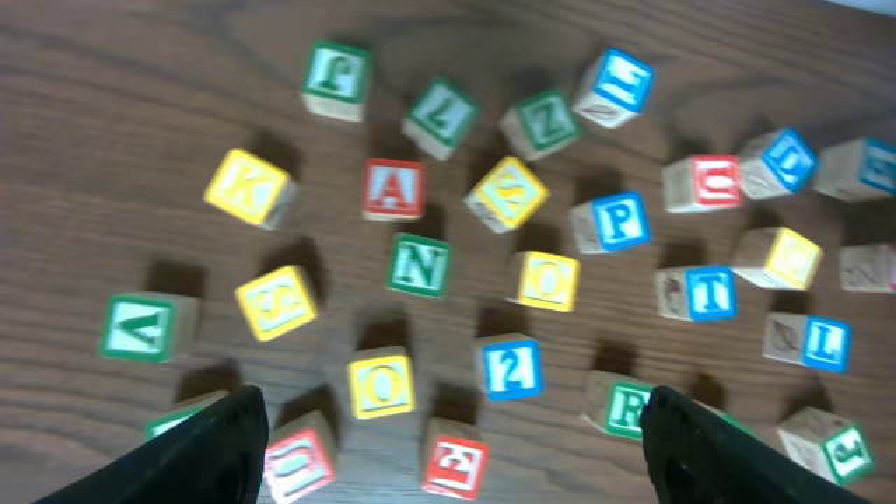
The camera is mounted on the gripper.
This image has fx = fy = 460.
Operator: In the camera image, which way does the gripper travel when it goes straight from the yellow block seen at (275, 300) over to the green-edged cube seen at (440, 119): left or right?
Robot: Right
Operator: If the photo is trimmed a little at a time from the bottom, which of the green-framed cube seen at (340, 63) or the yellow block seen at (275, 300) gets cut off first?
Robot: The yellow block
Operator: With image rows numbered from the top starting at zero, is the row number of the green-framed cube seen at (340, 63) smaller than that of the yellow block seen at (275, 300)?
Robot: Yes
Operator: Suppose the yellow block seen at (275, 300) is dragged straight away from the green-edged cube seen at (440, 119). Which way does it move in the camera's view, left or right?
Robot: Left
